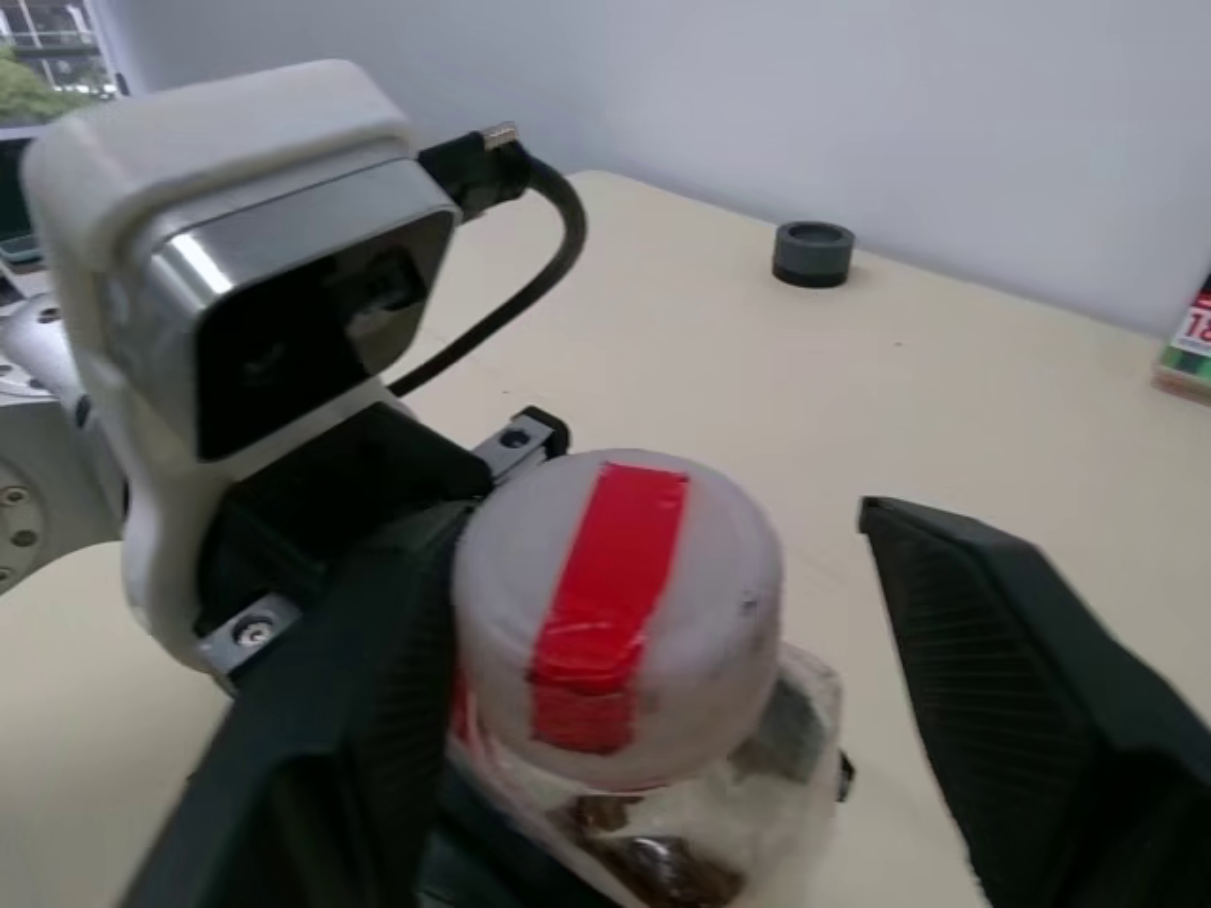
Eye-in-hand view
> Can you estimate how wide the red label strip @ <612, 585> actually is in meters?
0.011 meters
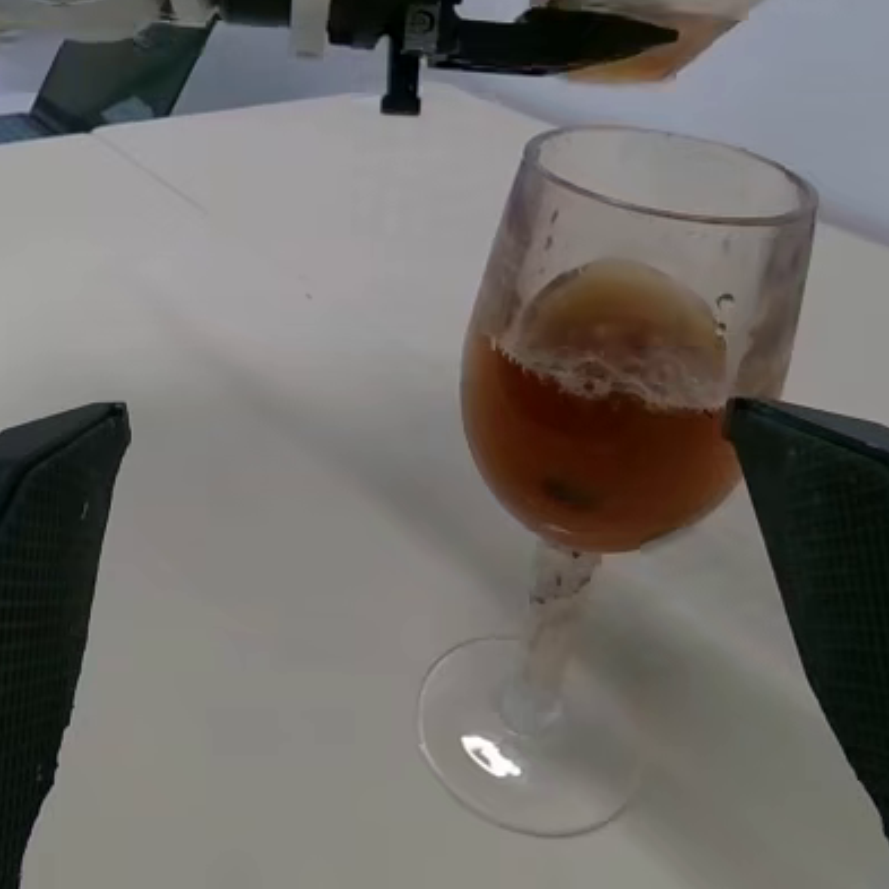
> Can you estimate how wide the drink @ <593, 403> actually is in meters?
0.059 meters
